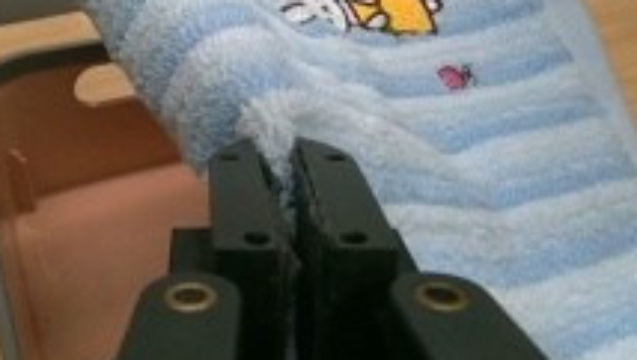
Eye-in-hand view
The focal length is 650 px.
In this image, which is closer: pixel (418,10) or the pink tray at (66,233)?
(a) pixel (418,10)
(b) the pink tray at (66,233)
(a)
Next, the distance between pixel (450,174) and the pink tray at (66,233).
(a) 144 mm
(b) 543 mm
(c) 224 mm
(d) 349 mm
(c)
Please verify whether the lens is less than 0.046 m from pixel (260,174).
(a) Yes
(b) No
(b)
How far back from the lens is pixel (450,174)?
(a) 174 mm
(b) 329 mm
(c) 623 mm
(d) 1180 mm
(a)
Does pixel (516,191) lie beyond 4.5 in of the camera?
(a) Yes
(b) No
(a)
